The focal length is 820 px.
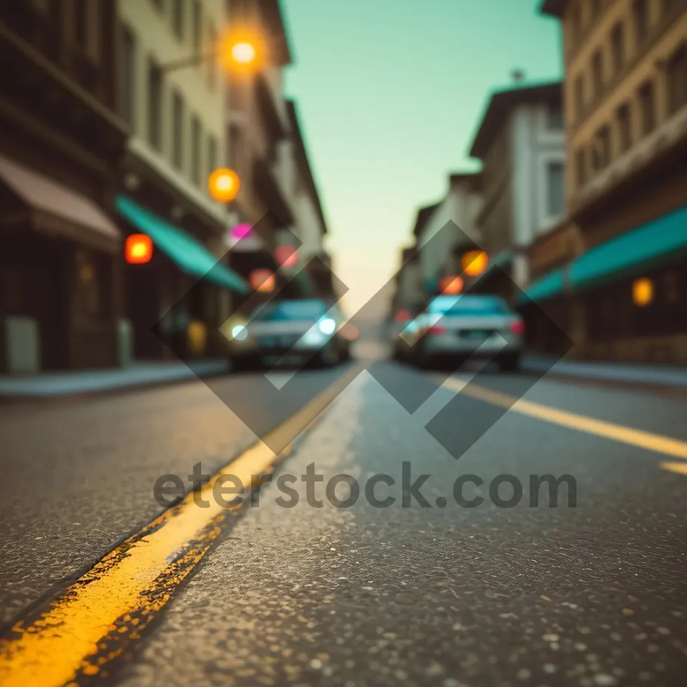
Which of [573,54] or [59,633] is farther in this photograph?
[573,54]

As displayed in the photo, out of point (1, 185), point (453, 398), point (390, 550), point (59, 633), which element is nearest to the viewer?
point (59, 633)

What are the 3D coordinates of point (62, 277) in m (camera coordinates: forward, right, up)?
(17.13, -5.83, 1.38)

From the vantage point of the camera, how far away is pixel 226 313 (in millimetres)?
33457

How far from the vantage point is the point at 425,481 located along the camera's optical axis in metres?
4.47

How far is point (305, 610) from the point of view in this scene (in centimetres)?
225

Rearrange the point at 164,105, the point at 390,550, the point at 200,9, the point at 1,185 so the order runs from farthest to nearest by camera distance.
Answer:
the point at 200,9 → the point at 164,105 → the point at 1,185 → the point at 390,550

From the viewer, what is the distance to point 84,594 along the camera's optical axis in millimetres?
2373

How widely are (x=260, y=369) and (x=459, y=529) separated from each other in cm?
1767

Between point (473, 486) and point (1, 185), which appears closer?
point (473, 486)

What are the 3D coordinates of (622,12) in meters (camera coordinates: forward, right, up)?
(24.96, 8.56, 10.15)

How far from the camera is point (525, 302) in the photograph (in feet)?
125

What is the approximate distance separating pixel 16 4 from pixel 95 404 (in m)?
8.76

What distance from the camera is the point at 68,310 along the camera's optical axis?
674 inches

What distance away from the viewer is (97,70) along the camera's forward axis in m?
18.6

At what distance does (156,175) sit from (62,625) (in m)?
22.1

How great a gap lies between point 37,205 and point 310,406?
684 cm

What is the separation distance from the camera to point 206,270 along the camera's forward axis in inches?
897

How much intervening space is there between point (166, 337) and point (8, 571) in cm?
2282

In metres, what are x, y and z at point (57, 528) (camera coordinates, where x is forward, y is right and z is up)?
(3.26, -1.13, -0.73)

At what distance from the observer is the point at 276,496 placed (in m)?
4.04

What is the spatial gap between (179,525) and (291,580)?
0.91 metres

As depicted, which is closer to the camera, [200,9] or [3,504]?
[3,504]
